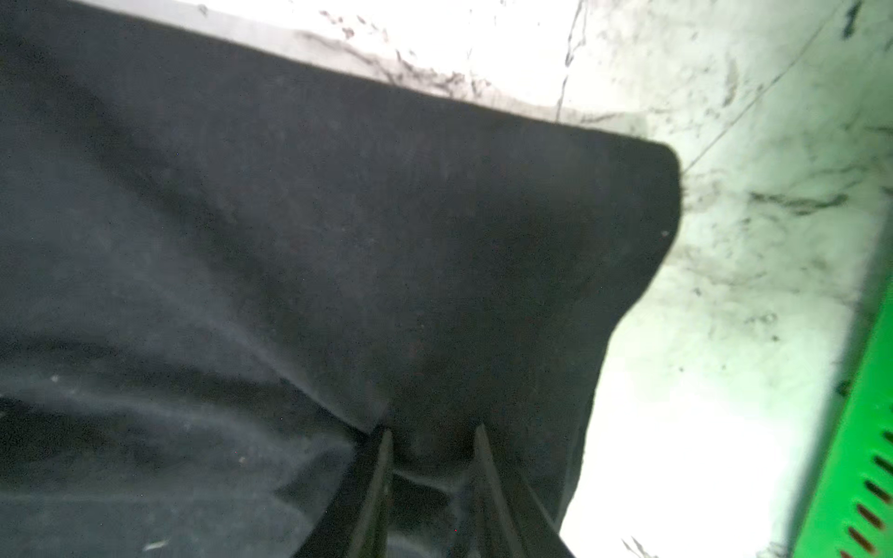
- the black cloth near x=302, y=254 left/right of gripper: left
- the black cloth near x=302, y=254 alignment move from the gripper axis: left: 3.6 centimeters and up: 5.4 centimeters
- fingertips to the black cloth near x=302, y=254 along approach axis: 1.4 centimeters
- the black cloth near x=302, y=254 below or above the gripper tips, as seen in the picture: above
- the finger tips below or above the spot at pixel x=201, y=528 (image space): above
